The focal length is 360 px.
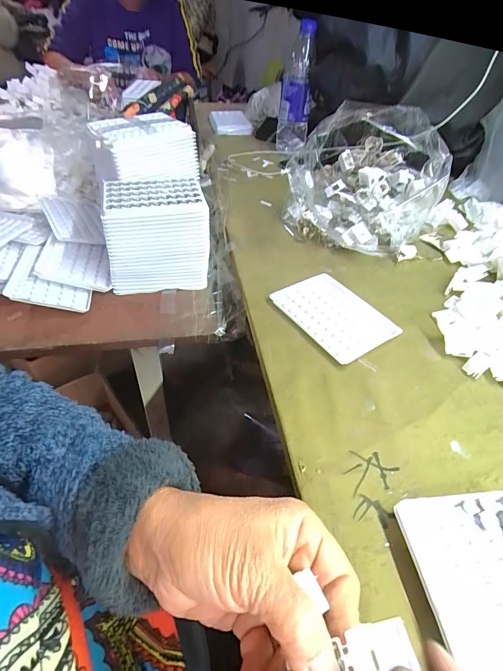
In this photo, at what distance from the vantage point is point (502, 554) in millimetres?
250

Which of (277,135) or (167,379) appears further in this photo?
(167,379)

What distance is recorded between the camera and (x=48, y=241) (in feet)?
1.665

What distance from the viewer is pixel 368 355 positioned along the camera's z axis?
0.385 metres

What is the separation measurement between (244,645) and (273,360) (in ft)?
0.769

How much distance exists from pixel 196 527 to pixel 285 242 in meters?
0.440

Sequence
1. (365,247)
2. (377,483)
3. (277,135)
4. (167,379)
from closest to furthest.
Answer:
(377,483), (365,247), (277,135), (167,379)

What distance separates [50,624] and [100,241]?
0.459m

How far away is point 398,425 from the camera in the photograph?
33.1 cm

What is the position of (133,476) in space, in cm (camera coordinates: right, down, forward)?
(-6.6, 7.9, 20.4)

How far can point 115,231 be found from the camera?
447mm

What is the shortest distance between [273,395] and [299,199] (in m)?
0.337

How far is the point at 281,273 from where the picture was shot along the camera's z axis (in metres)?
0.485

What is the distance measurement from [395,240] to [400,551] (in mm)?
412

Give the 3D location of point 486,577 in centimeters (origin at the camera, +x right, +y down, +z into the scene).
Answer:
(15.6, 16.1, 24.1)

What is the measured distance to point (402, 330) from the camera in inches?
16.25

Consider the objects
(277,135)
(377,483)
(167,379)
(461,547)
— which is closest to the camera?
(461,547)

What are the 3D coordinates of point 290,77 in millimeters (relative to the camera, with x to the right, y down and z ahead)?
(76, -506, 714)

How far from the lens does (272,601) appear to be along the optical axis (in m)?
0.158

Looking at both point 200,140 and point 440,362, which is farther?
point 200,140

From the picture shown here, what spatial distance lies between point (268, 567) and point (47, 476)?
0.148 metres

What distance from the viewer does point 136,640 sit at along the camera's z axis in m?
0.264

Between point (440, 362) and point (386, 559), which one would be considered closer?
point (386, 559)
